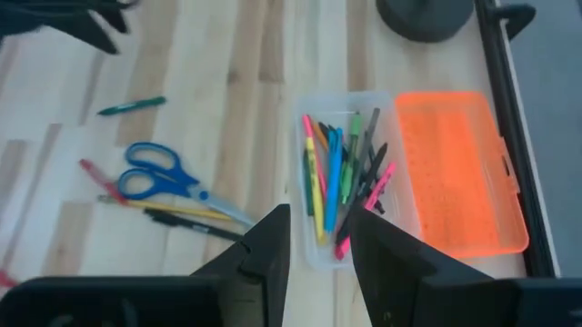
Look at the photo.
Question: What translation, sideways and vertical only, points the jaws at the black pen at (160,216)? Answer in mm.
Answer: 169 mm to the left, 125 mm down.

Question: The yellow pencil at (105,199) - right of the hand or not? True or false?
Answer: False.

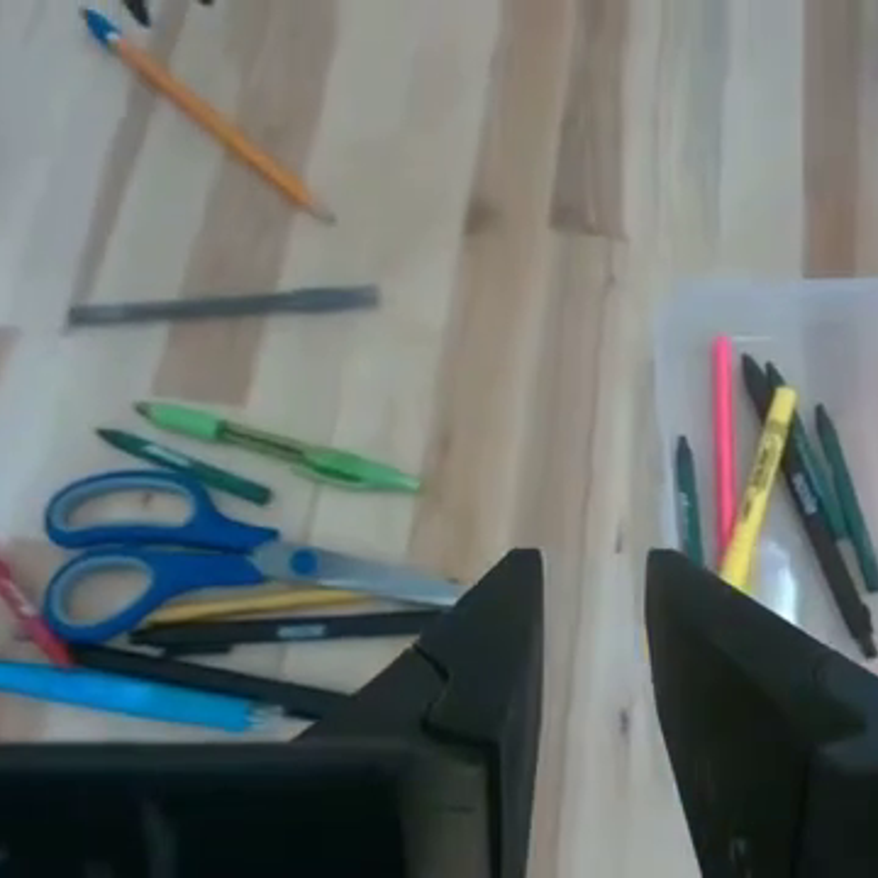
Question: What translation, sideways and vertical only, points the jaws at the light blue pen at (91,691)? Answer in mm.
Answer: 184 mm to the left, 150 mm down.

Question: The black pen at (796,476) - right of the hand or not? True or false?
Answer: True.

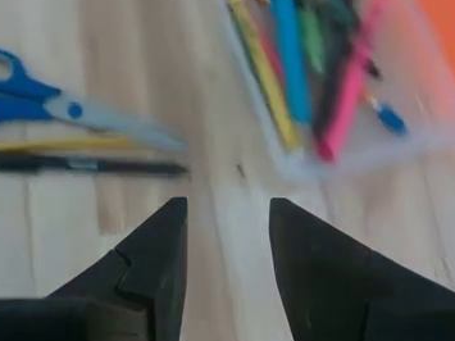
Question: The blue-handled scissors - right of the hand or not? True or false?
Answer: False.

